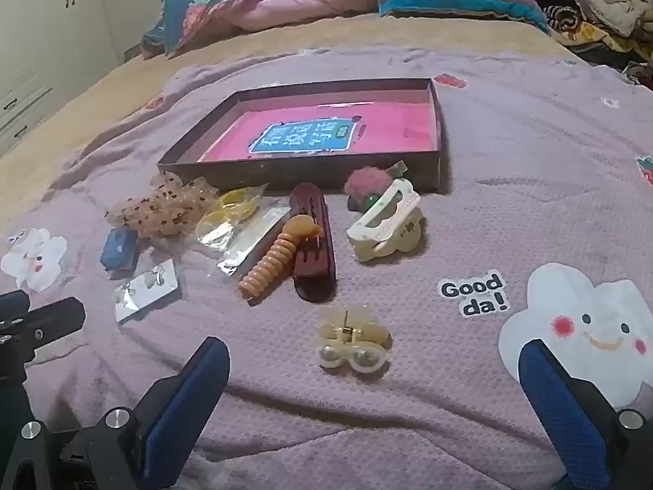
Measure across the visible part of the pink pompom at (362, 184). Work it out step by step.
Real size ≈ 4.0 cm
Edge pixels: (344, 192), (388, 174)
Size in pixels = √((388 − 344)² + (192 − 174)²) = 48 px
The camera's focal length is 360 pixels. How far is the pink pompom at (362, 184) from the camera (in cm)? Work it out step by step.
Distance = focal length × real size ÷ size in pixels = 360 × 4.0 ÷ 48 = 30.0 cm
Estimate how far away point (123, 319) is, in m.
0.230
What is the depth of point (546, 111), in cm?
43.6
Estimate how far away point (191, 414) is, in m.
0.080
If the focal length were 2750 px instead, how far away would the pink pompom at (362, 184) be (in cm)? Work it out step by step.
Distance = focal length × real size ÷ size in pixels = 2750 × 4.0 ÷ 48 = 229.2 cm
